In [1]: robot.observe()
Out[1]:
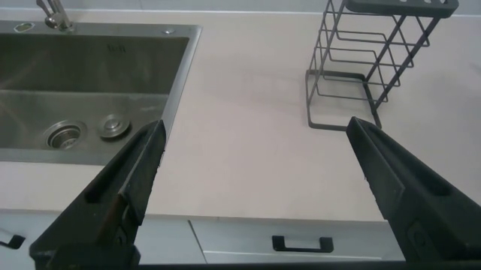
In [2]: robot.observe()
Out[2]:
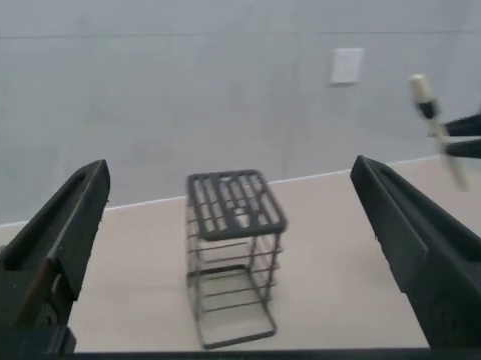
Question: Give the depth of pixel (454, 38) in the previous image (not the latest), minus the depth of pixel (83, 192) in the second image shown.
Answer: 0.534 metres

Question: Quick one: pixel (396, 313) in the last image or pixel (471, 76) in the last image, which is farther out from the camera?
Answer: pixel (471, 76) in the last image

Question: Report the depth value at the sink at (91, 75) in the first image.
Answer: 0.685 metres

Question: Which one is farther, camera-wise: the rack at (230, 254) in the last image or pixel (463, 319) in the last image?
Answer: the rack at (230, 254) in the last image

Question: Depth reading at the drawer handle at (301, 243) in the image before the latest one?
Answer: 0.427 metres

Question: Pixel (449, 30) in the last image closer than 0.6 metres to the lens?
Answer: no

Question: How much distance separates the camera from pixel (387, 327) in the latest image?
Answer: 0.548 metres

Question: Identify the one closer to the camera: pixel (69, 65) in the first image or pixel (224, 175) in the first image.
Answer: pixel (224, 175) in the first image

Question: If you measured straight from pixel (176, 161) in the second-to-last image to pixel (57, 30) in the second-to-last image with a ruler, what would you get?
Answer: 0.538 metres

